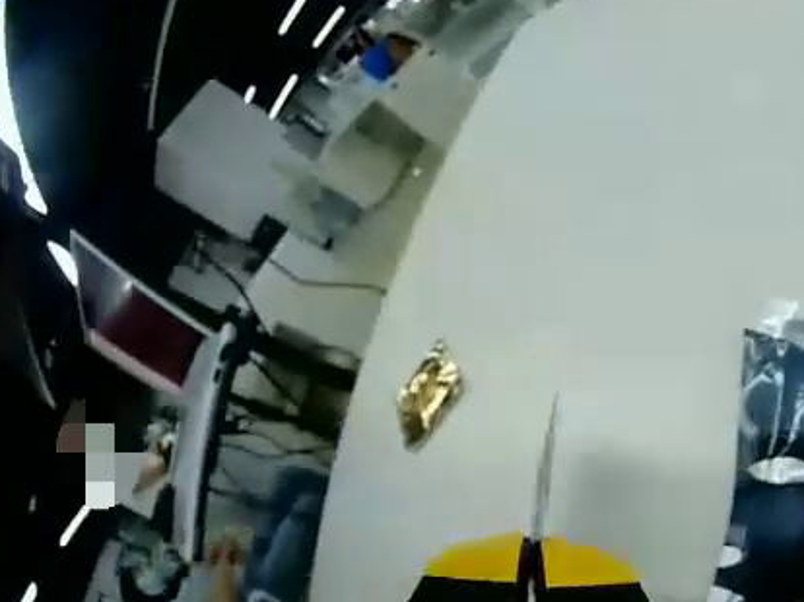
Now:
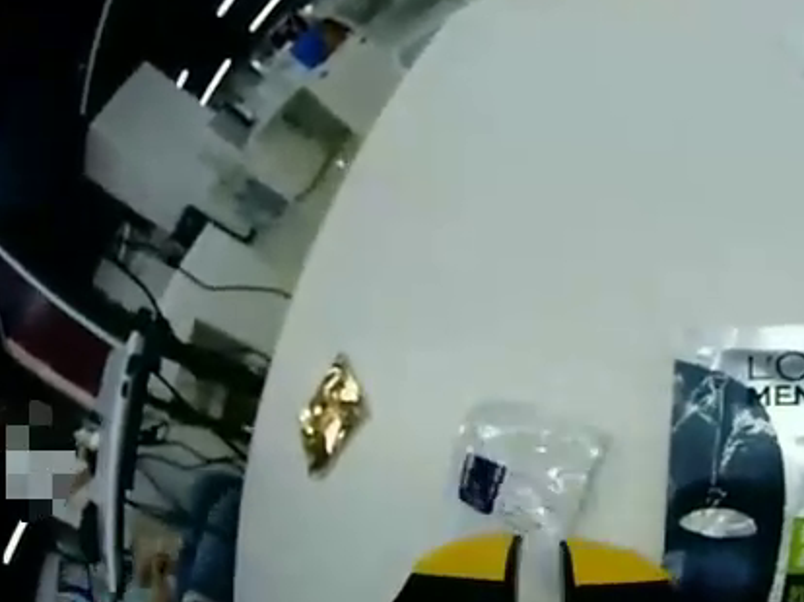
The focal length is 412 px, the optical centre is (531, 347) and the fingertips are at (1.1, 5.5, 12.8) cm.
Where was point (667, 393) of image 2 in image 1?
[737, 357]
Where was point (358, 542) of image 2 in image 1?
[449, 509]
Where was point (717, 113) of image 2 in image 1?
[775, 115]
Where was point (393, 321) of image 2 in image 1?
[491, 308]
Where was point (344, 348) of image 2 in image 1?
[444, 334]
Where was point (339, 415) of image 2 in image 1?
[438, 394]
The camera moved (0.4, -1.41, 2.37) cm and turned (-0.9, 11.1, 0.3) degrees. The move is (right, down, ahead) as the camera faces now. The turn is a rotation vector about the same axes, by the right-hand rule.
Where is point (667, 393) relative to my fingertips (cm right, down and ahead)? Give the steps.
In image 1: (737, 357)
Lens distortion: noticeable, but triangulation still works here
Corrected for the turn = (737, 357) rotated by (0.9, -11.1, -0.3) degrees = (645, 349)
Parallax in y = 349 − 393 = -44 px
Pixels from centre = 349 − 347 = 2 px
Depth = (focal length × move down − pixels from centre × move ahead) / parallax = (412 × (-1.41) − 2 × 2.37) / (-44) = (-580.92 − 4.74) / (-44) = -585.66 / (-44) = 13.3 cm
Right of the camera ≈ 4.6 cm
Down from the camera ≈ 1.5 cm
Offset = (right, down, depth) − fingertips = (4.6, 1.5, 13.3) − (1.1, 5.5, 12.8) = (3.5, -4.0, 0.5) cm
Would closing now pinch that exact spot? no
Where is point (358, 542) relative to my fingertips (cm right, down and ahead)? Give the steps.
In image 1: (449, 509)
Lens distortion: too large to triangulate
Depth ≈ 18.9 cm
Right of the camera ≈ -9.3 cm
Down from the camera ≈ 10.5 cm
Offset = (right, down, depth) − fingertips = (-9.3, 10.5, 18.9) − (1.1, 5.5, 12.8) = (-10.4, 5.0, 6.1) cm
Would closing now pinch that exact spot? no
